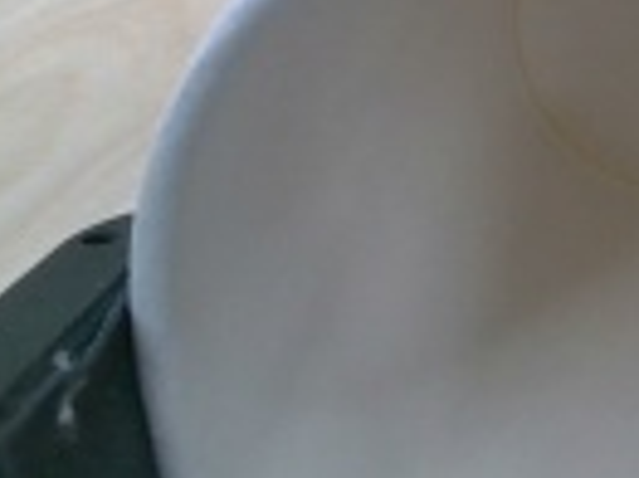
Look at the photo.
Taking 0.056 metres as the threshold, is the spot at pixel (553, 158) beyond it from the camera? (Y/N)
Y
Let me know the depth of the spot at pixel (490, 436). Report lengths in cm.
Roughly 10.3 centimetres from the viewpoint.
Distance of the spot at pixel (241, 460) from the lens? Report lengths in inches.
It's roughly 3.5 inches from the lens.
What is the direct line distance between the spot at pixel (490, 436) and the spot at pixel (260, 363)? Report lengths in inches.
Roughly 1.0 inches.
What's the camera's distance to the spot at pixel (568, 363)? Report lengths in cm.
Approximately 11.2 centimetres.
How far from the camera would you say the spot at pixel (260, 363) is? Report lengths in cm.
Roughly 9.1 centimetres.
